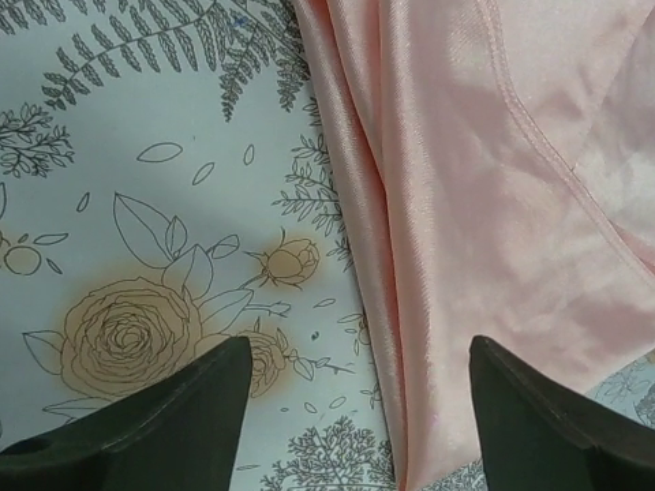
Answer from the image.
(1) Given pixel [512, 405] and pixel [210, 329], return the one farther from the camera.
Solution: pixel [210, 329]
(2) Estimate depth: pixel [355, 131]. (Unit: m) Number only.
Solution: 0.171
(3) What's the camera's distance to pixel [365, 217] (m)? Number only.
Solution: 0.183
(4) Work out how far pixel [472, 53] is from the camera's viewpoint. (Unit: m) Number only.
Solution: 0.181
